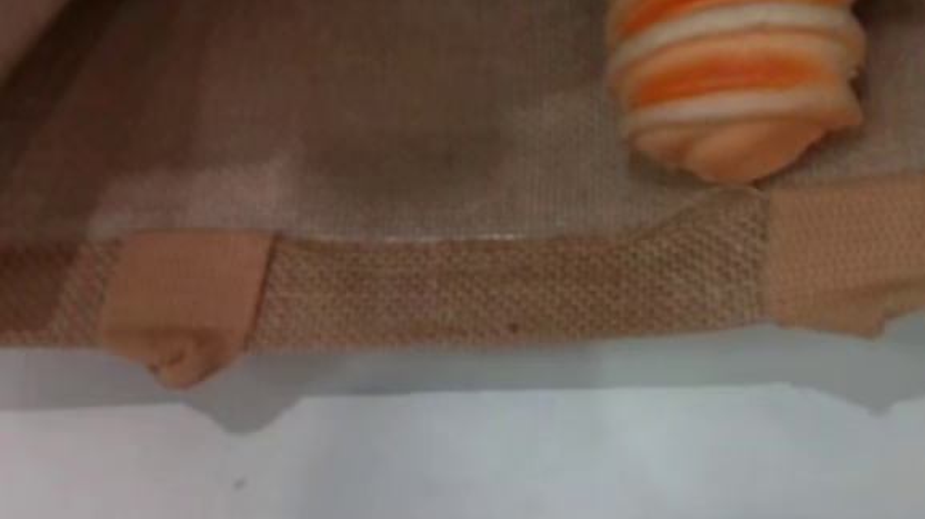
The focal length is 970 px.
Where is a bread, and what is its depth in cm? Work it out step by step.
Location: (736, 39)
Endpoints: (606, 42), (861, 28)
Size in pixels = sqrt((861 - 606)**2 + (42 - 28)**2) = 255 px
Real size ~ 5.8 cm
Depth = focal length * real size / size in pixels = 970 * 5.8 / 255 = 22.1 cm
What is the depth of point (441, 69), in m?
0.276
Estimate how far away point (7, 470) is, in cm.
26.4
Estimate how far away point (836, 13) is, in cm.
21.5
